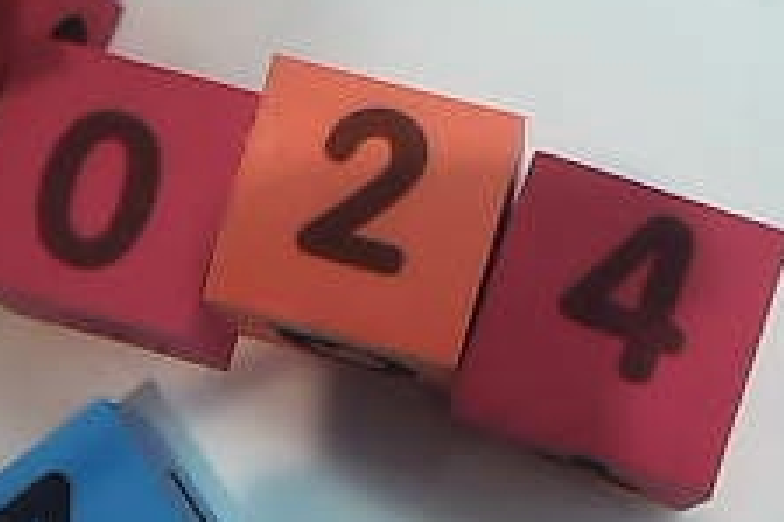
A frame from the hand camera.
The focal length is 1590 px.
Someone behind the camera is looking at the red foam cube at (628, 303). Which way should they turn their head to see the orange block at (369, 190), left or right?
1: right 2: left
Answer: 2
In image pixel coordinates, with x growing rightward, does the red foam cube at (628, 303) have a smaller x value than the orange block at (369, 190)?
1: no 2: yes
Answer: 1
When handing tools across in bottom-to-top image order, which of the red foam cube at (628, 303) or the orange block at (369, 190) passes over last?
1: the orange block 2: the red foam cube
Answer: 1
